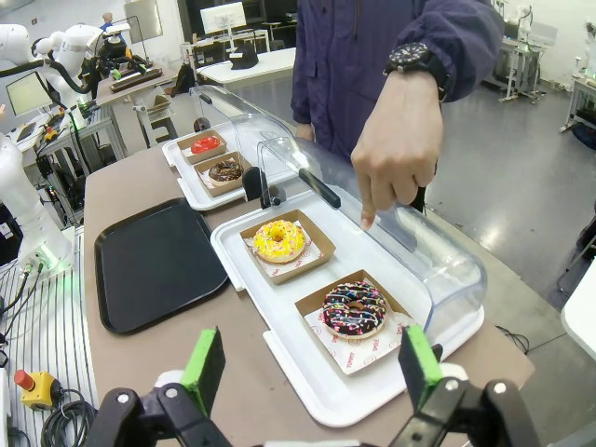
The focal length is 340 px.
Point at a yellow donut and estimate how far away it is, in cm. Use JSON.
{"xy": [280, 239], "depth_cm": 59.6}
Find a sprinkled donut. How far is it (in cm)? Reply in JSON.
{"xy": [355, 307], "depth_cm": 46.5}
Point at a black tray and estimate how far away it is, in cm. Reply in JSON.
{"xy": [158, 265], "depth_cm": 63.3}
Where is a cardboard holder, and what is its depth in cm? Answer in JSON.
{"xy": [321, 241], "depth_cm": 58.0}
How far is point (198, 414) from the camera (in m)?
0.081
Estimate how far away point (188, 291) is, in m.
0.568
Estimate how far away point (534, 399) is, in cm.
89.9
